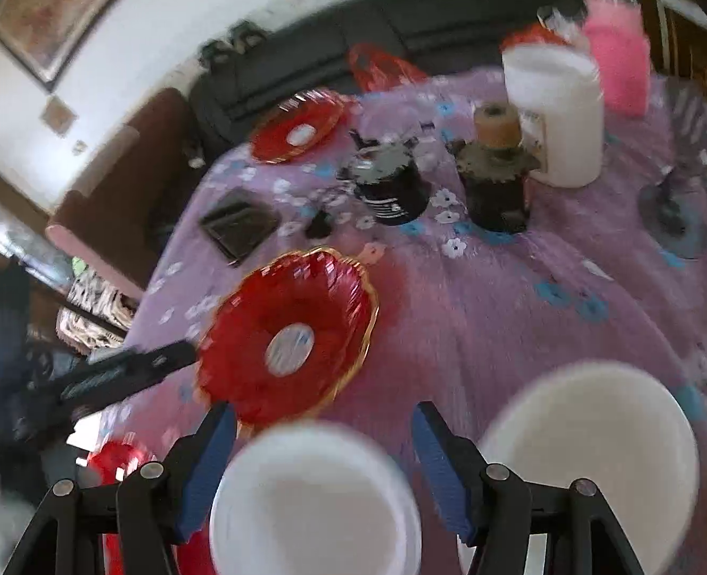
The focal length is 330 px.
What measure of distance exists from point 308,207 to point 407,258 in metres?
0.146

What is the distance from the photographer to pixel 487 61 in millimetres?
918

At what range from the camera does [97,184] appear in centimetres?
96.3

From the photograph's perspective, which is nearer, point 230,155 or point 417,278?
point 417,278

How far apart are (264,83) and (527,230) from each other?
1.322 meters

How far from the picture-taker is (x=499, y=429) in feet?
0.437

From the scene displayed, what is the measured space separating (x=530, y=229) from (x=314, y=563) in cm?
28.7

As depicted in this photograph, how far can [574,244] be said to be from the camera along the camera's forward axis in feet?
0.676

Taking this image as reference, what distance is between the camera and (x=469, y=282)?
22.9 centimetres

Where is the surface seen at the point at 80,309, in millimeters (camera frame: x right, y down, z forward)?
(-734, 39, 656)

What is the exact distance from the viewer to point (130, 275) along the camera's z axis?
1131 mm

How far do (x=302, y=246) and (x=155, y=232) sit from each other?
3.776 feet

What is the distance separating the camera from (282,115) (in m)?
0.485

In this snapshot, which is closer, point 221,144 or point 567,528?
point 567,528

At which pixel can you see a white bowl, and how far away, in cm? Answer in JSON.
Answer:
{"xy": [314, 533], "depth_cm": 17.1}

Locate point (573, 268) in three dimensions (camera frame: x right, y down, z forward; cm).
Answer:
(15.9, -1.8, 19.7)

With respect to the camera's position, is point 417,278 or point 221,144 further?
point 221,144

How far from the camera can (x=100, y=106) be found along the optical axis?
1364 mm
